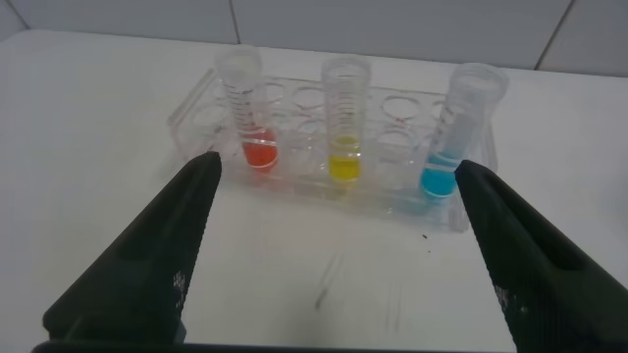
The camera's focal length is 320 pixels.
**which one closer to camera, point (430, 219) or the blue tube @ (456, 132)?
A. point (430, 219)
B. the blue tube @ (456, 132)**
B

